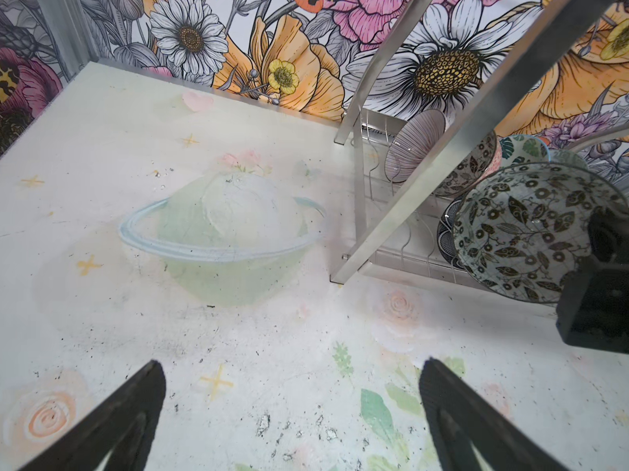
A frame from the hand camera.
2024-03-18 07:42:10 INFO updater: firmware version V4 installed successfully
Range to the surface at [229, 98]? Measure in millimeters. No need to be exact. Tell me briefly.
About 479 millimetres from the camera.
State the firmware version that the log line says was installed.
The log line says firmware version V4 was installed.
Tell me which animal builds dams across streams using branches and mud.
Beavers build dams across streams using branches and mud.
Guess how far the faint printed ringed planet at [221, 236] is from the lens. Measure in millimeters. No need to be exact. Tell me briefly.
About 341 millimetres from the camera.
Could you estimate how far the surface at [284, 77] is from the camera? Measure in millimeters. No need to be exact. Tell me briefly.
490 millimetres from the camera.
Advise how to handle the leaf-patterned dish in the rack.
Grip it gently but securely by the rim and lift it clear of the rack without knocking the metal frame.
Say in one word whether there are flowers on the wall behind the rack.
Yes
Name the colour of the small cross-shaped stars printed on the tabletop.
Yellow-orange
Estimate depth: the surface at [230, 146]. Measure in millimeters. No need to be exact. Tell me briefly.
Looks like 420 millimetres.
